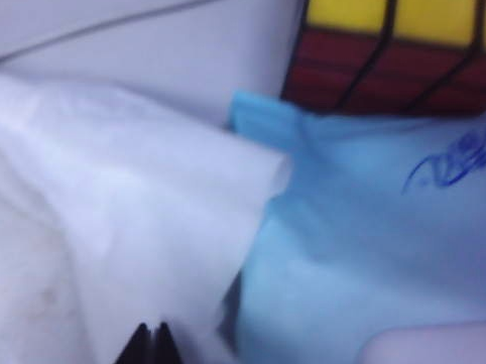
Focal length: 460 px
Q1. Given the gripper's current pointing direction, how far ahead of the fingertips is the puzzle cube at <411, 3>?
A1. 0.044 meters

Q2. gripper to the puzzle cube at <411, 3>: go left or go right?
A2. right

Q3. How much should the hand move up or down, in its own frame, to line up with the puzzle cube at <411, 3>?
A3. up 0.057 meters

